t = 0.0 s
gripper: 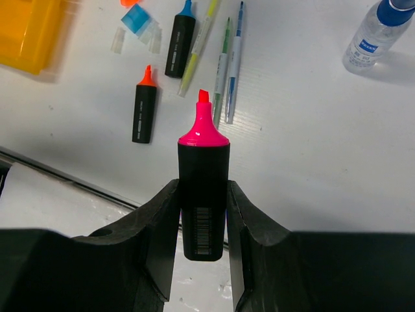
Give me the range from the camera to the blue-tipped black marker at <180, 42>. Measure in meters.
approximately 0.308 metres
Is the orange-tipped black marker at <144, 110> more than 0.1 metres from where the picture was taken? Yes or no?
yes
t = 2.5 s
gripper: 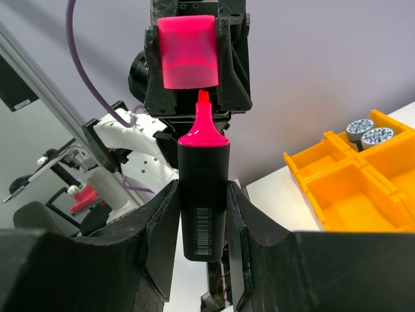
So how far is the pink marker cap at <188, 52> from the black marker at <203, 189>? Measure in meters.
approximately 0.069 metres
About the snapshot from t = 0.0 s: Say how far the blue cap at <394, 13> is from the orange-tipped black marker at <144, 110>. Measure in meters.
approximately 0.261 metres
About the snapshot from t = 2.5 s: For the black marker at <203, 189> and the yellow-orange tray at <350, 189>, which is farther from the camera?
the yellow-orange tray
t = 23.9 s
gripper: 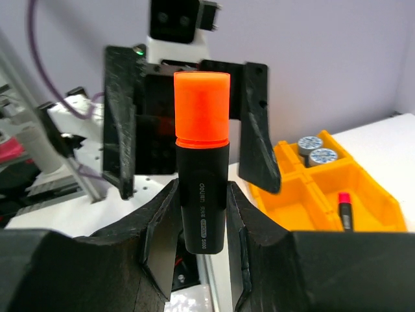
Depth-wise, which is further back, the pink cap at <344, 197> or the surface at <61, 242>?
the pink cap at <344, 197>
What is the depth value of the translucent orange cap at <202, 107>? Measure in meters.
approximately 0.117 metres
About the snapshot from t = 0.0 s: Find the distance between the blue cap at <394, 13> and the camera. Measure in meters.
approximately 0.174 metres
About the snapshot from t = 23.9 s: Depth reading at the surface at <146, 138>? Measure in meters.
approximately 0.213 metres
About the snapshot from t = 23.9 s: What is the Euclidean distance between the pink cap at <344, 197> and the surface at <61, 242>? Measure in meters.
approximately 0.620 metres
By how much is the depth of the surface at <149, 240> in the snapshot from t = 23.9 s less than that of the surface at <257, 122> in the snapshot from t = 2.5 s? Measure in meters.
0.671 metres
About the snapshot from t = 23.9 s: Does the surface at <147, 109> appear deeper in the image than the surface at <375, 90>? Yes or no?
no
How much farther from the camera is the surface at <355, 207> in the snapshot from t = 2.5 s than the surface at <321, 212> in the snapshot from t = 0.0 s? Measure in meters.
0.234 metres
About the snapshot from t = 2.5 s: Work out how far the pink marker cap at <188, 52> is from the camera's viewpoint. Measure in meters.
approximately 0.117 metres
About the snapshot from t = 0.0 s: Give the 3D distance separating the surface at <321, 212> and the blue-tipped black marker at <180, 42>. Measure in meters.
approximately 0.256 metres
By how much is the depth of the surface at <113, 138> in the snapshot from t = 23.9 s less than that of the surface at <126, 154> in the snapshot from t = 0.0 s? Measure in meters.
0.148 metres
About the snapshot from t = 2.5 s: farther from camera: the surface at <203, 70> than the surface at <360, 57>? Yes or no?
no
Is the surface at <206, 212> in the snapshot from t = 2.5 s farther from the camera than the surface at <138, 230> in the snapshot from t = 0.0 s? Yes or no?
yes
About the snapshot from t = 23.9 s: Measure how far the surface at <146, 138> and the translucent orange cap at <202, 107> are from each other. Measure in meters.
approximately 0.108 metres
